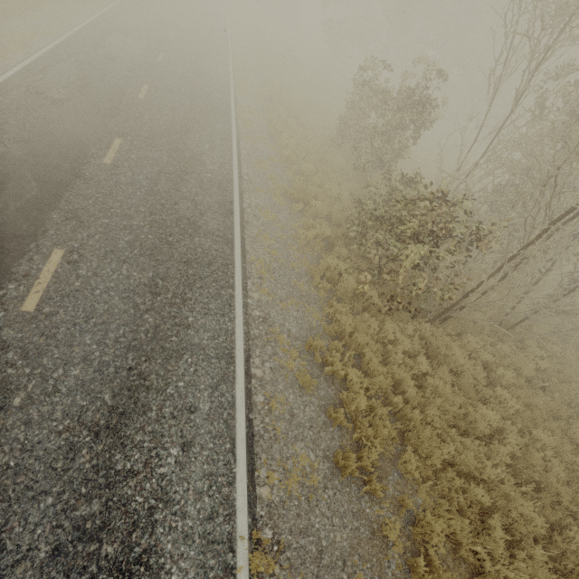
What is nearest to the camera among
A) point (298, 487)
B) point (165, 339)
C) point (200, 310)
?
point (298, 487)

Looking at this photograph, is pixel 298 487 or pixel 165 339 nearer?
pixel 298 487

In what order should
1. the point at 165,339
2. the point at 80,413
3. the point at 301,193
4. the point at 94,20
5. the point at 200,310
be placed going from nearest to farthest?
the point at 80,413
the point at 165,339
the point at 200,310
the point at 301,193
the point at 94,20

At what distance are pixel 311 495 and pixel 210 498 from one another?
166cm

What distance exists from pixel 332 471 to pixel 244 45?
2989 centimetres

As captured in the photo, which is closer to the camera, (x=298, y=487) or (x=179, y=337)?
(x=298, y=487)

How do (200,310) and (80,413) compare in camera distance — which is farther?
(200,310)

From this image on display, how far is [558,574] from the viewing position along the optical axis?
528 cm

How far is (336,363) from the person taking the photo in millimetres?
6379

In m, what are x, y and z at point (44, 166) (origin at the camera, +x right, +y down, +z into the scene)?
(-6.00, -3.00, 7.09)

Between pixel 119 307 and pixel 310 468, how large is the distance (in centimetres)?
458

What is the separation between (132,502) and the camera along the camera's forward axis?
3852mm

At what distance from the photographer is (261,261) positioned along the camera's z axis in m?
7.92

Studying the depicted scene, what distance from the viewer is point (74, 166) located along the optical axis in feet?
24.4

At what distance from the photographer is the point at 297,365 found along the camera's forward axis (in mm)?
6359

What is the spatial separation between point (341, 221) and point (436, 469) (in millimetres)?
7909

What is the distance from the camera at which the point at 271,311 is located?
23.2ft

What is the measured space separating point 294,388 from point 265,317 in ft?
5.78

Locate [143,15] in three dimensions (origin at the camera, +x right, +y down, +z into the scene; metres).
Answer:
(-9.24, -17.31, 18.31)

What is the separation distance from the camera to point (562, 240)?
655 centimetres

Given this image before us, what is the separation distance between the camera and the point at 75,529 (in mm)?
3504

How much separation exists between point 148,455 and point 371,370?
4.61 meters
